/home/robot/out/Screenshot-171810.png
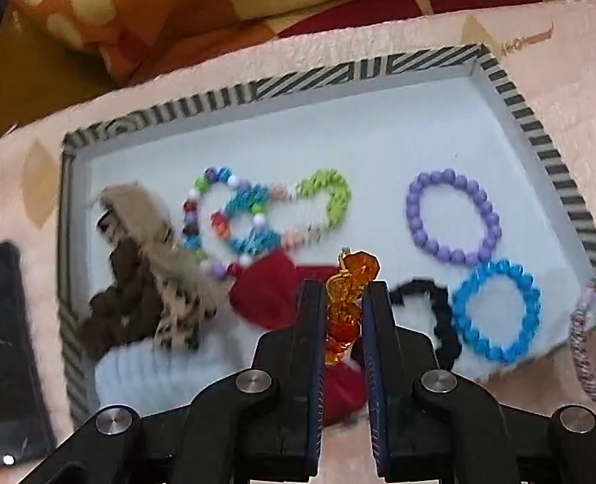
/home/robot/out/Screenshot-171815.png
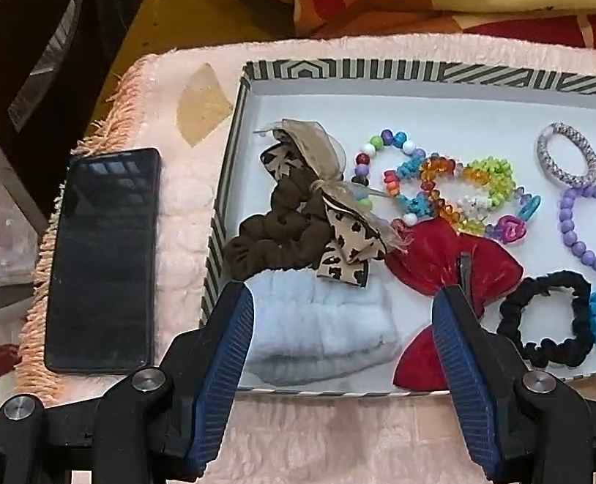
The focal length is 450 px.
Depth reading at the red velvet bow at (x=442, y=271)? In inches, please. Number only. 9.7
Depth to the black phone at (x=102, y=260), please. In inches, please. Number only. 10.7
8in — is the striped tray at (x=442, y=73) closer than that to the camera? no
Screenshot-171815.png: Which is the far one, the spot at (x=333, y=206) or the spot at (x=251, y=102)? spot at (x=251, y=102)
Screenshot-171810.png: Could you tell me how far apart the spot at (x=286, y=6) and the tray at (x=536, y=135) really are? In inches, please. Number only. 8.3
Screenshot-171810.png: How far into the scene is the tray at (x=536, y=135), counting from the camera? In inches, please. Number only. 10.7
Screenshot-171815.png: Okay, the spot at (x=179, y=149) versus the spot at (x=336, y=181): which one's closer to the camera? spot at (x=336, y=181)
